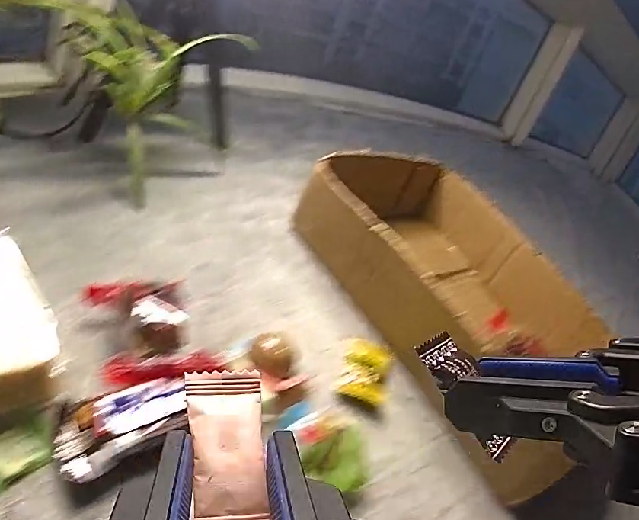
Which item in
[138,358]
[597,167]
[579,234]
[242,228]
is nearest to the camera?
[138,358]

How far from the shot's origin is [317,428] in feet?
0.65

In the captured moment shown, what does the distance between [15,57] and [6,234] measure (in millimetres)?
263

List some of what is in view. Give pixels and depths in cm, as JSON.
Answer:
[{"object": "box", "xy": [398, 274], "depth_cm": 26.2}, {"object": "smaller plant", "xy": [135, 84], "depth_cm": 28.3}, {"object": "pink snack packet", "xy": [226, 454], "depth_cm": 11.0}, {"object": "green packet", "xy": [2, 457], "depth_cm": 14.0}]

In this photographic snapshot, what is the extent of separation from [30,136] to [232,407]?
31.2cm

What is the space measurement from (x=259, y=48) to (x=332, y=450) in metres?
0.48

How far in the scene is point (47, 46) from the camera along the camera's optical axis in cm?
37.7

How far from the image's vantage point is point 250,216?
335 mm

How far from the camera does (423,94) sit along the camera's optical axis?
745 mm

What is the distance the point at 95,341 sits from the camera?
205mm

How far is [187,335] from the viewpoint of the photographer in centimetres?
23.1

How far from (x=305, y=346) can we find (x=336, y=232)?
7.9 centimetres

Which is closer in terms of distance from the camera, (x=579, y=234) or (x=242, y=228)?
(x=242, y=228)

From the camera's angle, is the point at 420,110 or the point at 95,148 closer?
the point at 95,148

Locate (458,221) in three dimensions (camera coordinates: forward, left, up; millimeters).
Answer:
(404, -124, 36)

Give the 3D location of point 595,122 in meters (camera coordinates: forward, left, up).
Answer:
(1.191, -0.838, 0.430)

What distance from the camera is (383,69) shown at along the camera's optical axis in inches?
26.05

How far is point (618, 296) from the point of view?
57.4cm
